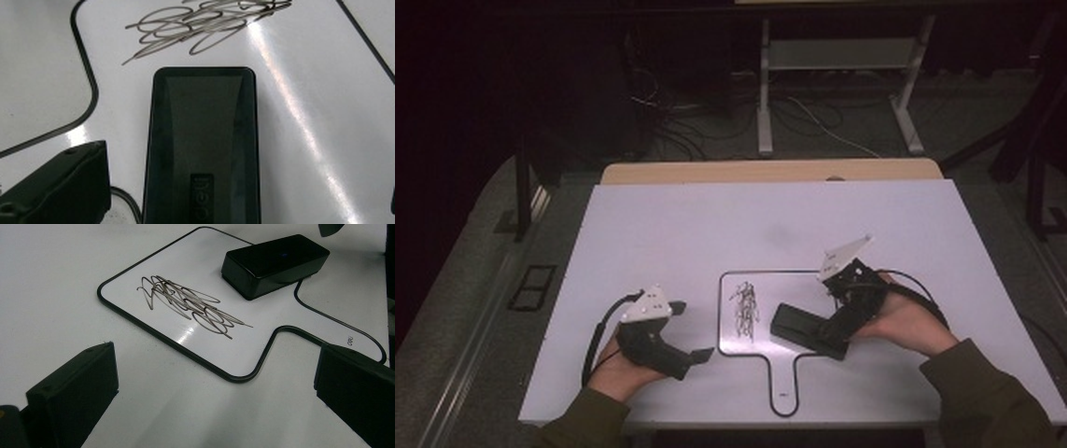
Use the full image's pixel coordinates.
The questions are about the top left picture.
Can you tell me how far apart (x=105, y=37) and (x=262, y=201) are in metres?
0.14

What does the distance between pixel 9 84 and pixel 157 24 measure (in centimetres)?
9.6

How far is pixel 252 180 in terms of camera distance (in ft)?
0.41

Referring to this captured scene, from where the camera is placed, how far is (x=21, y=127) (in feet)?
0.59

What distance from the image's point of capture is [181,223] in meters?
0.12

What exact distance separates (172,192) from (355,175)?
0.10m

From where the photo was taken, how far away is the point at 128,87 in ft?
0.59

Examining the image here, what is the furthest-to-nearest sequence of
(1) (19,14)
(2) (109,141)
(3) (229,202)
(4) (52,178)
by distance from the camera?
1. (1) (19,14)
2. (2) (109,141)
3. (3) (229,202)
4. (4) (52,178)

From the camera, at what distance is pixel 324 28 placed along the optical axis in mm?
184

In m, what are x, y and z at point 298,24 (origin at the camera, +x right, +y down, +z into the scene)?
(0.063, -0.054, 0.186)

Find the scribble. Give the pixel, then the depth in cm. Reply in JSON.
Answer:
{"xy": [217, 14], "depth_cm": 19.4}

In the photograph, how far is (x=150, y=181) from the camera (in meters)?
0.13

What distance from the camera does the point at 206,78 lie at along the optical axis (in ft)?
0.47

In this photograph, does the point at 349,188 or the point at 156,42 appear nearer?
the point at 349,188

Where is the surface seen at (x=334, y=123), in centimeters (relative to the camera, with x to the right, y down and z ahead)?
(7.5, 0.6, 16.0)

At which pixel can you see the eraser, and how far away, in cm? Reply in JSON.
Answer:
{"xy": [203, 165], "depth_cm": 12.9}

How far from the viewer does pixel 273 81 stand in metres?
0.17

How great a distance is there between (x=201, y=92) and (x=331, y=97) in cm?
7.8

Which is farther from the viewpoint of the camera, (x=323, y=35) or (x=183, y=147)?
(x=323, y=35)
